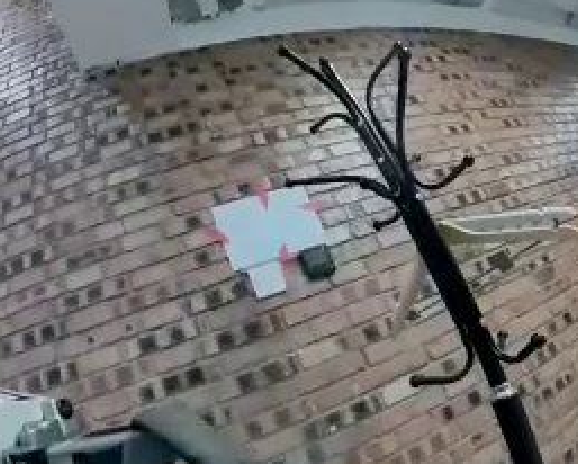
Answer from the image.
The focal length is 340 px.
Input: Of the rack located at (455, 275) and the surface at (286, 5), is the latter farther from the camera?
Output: yep
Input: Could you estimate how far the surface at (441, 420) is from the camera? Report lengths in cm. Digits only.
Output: 82
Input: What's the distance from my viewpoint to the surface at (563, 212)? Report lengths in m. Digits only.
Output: 0.50
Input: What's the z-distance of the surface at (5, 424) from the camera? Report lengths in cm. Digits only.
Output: 16
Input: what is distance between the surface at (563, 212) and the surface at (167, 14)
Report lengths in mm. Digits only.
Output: 1458
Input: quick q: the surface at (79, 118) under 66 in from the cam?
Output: yep
